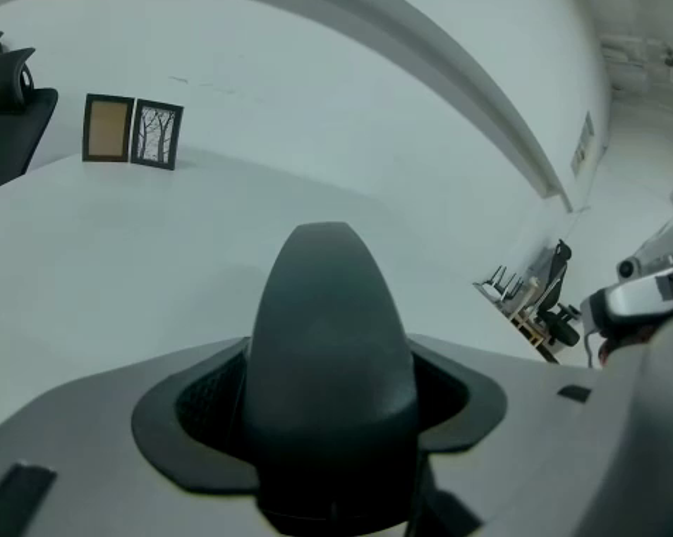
The distance from the camera to the spot at pixel 285,68 is 18.9 in.
The distance from the camera to the spot at pixel 333,203 is 22.7 in.
From the viewpoint of this photo, the spot at pixel 415,144 is 29.9 in away.
The distance from the camera to the spot at pixel 416,329 comes out to 10.4 in.
The spot at pixel 373,221 sits 22.6 in from the camera.
Of the spot at pixel 407,99 and the spot at pixel 302,52, the camera is farther from the spot at pixel 407,99.
The segment joining the spot at pixel 333,203 and the spot at pixel 407,99 has a length of 20.9 in.
